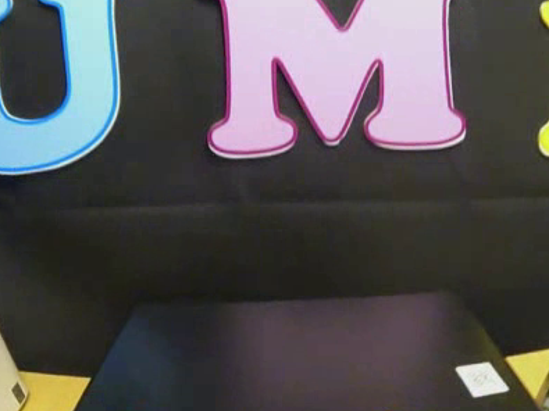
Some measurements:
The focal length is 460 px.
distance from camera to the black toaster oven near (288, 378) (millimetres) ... 303
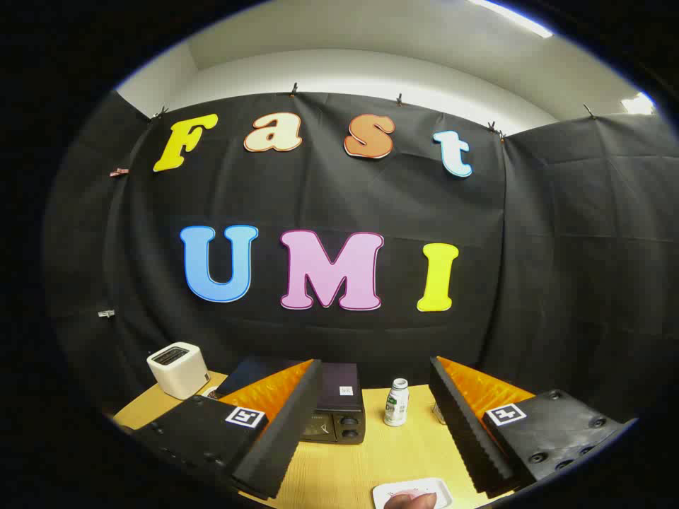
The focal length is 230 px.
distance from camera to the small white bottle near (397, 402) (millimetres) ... 443
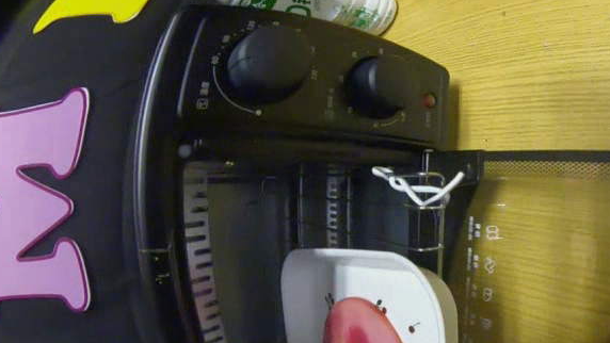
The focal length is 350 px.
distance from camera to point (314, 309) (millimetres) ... 236
